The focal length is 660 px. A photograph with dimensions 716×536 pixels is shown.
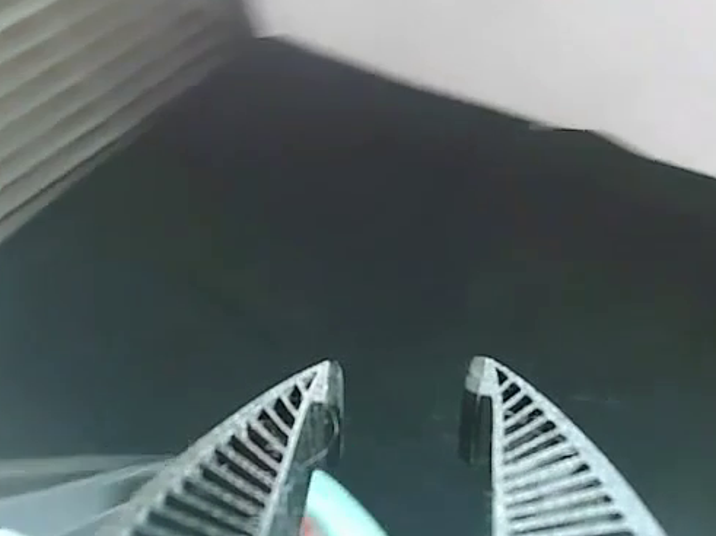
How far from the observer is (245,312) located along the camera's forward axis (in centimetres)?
54.0

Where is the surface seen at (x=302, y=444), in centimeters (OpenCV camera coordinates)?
(-0.9, 3.0, 11.1)

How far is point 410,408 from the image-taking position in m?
0.447

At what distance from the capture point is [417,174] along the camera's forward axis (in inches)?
23.93

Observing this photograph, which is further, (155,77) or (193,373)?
(155,77)

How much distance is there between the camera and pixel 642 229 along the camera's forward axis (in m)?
0.506

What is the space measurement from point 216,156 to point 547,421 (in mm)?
632

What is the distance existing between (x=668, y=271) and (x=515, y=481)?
0.429 meters

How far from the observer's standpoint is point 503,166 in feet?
1.931

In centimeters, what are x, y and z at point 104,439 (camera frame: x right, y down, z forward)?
(-18.6, 12.6, 48.8)

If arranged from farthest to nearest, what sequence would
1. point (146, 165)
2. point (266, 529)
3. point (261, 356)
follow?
point (146, 165) > point (261, 356) > point (266, 529)

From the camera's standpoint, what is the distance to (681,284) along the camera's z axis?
0.464 m

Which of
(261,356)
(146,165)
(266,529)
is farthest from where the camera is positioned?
(146,165)

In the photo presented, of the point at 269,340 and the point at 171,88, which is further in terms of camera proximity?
the point at 171,88

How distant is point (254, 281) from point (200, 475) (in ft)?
1.534

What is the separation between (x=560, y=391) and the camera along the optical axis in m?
0.430

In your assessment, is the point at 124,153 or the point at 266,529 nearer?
the point at 266,529

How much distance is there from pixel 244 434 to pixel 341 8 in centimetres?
71.2

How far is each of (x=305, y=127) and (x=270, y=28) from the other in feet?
0.783

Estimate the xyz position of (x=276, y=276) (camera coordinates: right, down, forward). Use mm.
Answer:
(-69, 7, 559)

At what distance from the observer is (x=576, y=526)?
0.289 ft

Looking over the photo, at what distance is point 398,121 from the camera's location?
66.9cm

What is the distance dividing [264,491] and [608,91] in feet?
1.791
